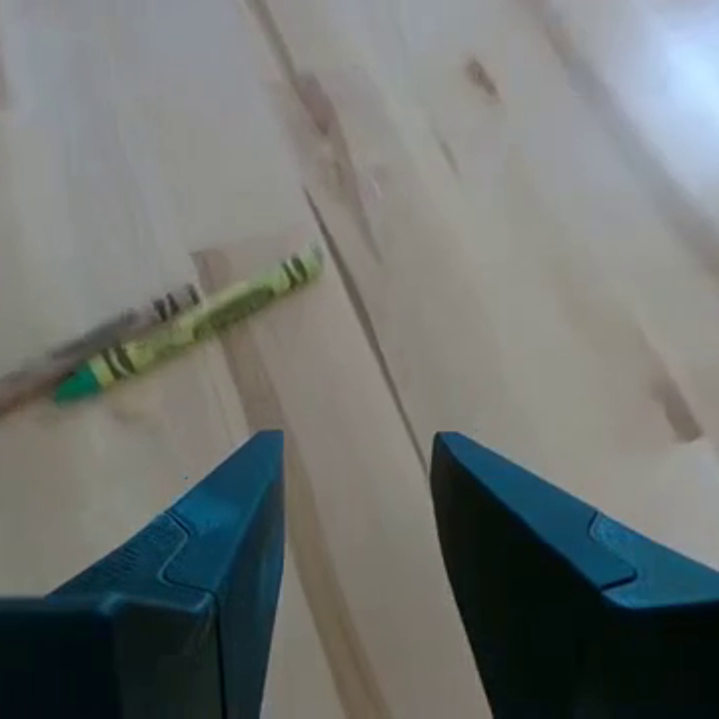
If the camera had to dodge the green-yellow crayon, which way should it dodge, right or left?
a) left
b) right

b) right

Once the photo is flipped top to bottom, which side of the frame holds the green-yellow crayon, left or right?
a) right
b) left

b) left

